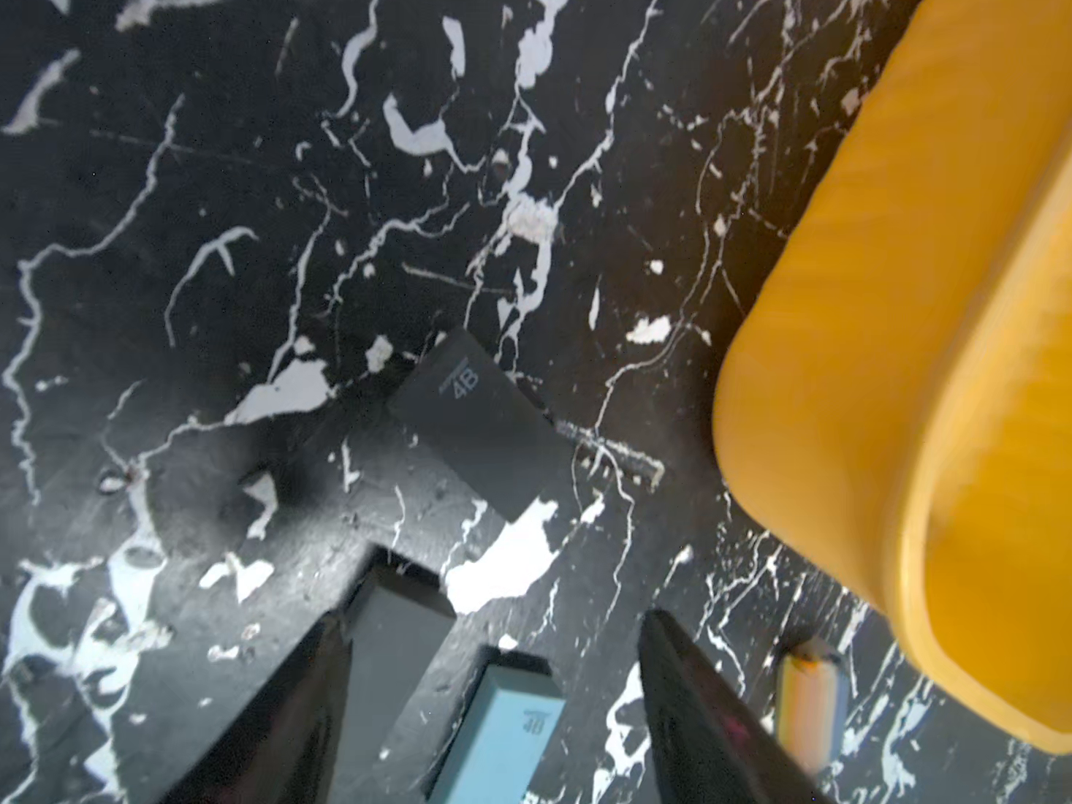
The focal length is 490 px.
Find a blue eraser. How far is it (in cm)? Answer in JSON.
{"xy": [502, 729], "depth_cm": 13.8}
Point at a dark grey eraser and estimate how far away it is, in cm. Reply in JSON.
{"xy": [395, 637], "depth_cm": 12.2}
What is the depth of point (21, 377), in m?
0.10
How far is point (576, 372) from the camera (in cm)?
13.7
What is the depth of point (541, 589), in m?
0.15
